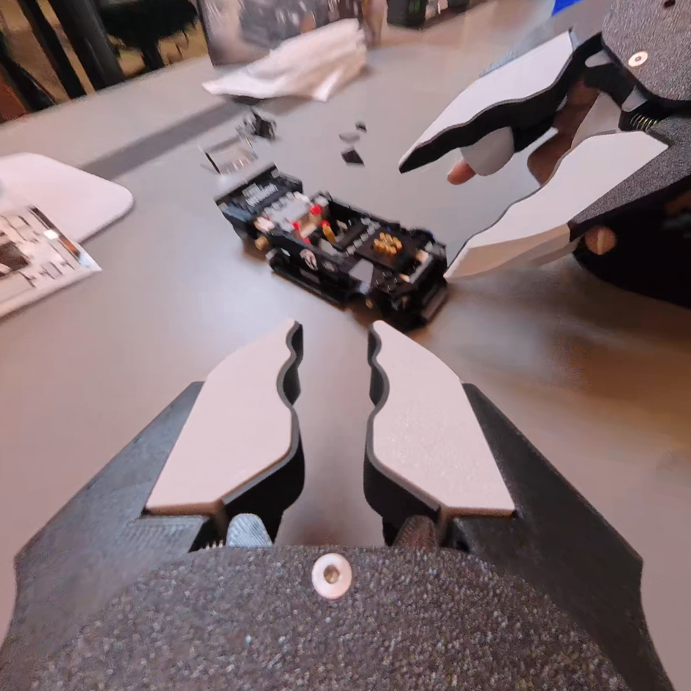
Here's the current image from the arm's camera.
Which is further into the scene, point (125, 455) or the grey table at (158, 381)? I'd go with the grey table at (158, 381).
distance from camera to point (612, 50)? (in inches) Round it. Looks like 6 in.
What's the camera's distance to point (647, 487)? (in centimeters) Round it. Approximately 16 cm.
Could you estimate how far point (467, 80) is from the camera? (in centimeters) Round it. Roughly 46 cm.
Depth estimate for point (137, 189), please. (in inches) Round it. Maybe 12 in.
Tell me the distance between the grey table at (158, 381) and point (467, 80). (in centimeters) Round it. About 55 cm apart.
